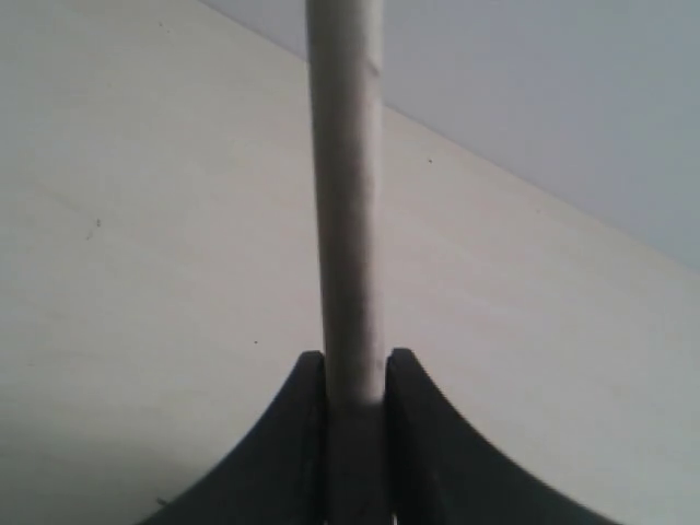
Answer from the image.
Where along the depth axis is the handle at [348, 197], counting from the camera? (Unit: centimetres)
8.2

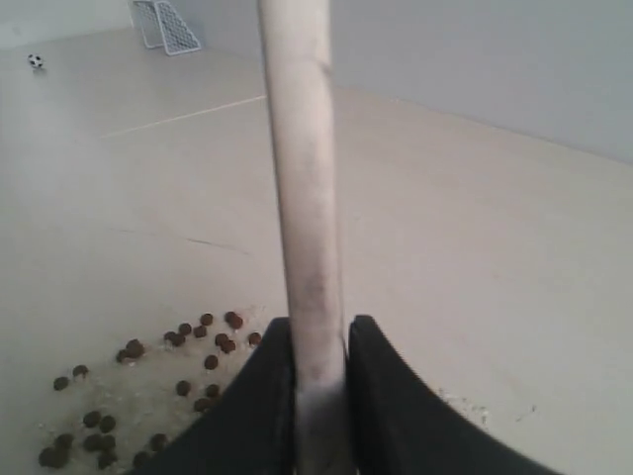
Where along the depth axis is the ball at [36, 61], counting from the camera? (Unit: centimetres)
123.0

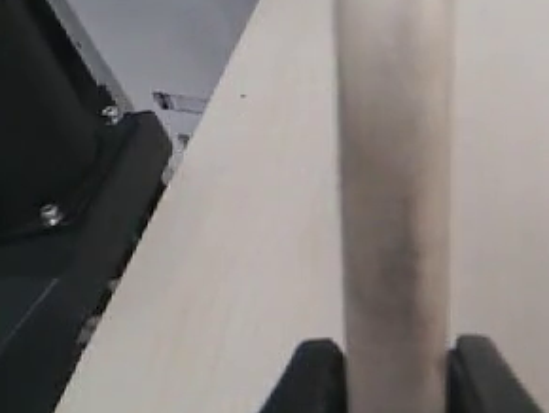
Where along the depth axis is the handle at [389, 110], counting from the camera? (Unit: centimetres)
8.3

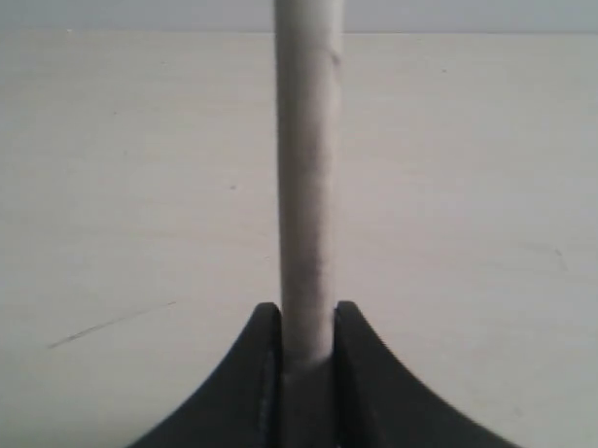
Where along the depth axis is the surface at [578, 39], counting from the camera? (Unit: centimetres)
45.1

